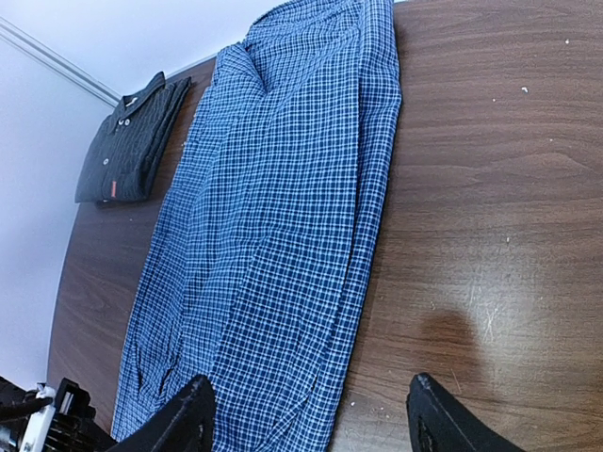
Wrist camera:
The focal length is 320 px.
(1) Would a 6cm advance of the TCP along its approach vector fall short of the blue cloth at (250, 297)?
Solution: Yes
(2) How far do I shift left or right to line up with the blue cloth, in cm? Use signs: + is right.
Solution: -4.7
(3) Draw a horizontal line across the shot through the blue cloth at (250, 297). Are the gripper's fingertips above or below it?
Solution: Below
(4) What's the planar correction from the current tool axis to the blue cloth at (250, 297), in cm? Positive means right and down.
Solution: -4.7, 6.7
